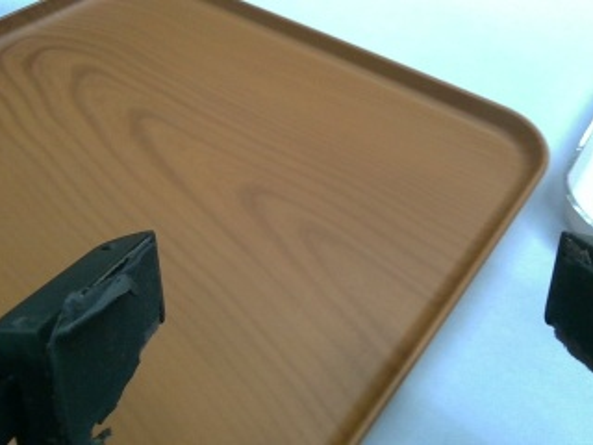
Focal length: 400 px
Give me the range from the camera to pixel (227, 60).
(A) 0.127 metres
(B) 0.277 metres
(B) 0.277 metres
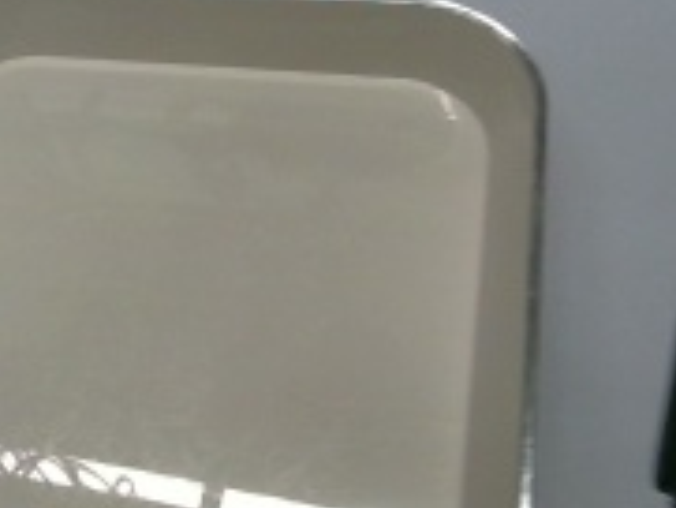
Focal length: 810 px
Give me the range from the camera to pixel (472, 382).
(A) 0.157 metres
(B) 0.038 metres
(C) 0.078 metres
(A) 0.157 metres
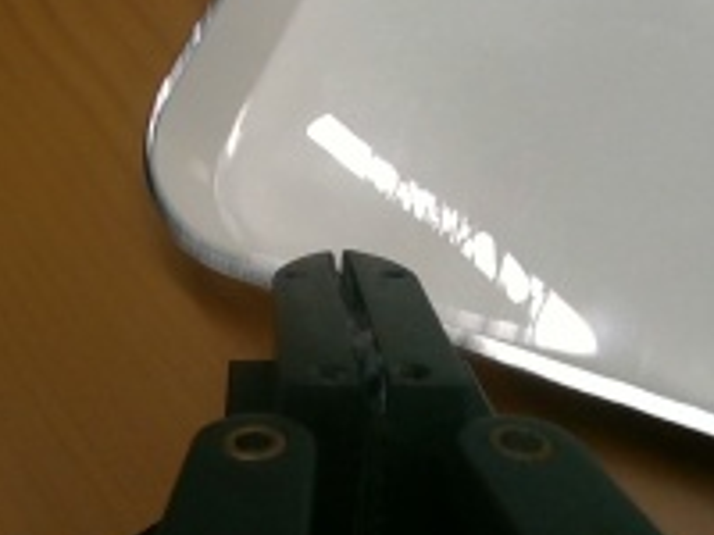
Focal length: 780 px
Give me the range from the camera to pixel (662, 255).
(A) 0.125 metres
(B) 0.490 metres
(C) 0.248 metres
(A) 0.125 metres
